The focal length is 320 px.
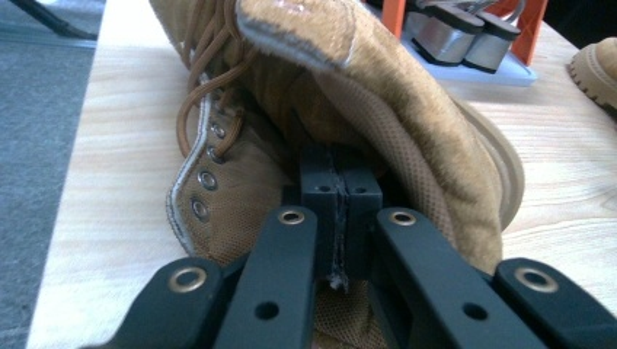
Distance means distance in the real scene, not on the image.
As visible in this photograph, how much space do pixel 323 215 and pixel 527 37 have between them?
0.52 m

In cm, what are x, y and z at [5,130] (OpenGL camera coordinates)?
(-80.7, 11.8, -83.5)

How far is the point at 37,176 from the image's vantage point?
788mm

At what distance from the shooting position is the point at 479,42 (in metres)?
0.37

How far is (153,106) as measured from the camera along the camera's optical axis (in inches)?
8.70

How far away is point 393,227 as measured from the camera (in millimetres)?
73

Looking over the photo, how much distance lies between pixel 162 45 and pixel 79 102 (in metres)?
0.90

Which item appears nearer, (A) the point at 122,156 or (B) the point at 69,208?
(B) the point at 69,208

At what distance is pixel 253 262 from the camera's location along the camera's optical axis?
61 mm

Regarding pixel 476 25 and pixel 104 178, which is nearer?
pixel 104 178

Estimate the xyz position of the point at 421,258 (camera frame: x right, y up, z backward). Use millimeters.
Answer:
(22, -17, -63)

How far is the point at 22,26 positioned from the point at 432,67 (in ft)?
4.43

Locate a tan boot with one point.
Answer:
[349,109]

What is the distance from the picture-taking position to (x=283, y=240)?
0.222ft

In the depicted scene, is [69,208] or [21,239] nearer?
[69,208]

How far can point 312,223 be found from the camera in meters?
0.07

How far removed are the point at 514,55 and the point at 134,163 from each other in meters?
0.52

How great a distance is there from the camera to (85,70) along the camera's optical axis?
1031mm
